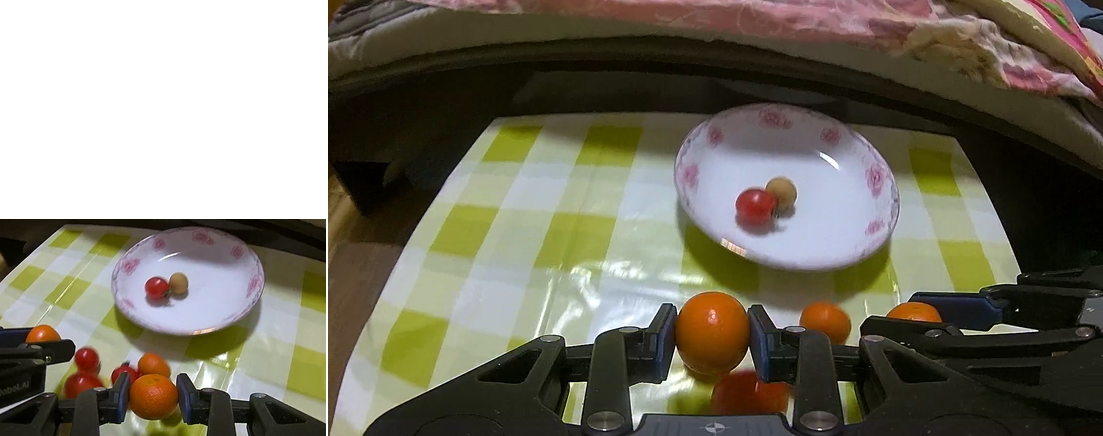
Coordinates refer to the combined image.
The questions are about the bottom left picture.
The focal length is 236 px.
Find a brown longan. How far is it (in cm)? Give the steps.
Position in the image: (179, 282)
Edge pixels: (178, 272), (178, 296)
Size in the image = 296 − 272 = 24 px
Real size ≈ 2.8 cm
Depth = focal length × real size ÷ size in the image = 236 × 2.8 ÷ 24 = 27.5 cm
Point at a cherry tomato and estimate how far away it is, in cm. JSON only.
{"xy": [157, 287], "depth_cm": 27.1}
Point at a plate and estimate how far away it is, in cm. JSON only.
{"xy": [214, 256], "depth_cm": 30.7}
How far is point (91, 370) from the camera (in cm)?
24.0
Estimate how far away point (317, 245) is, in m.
0.242
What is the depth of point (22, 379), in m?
0.095
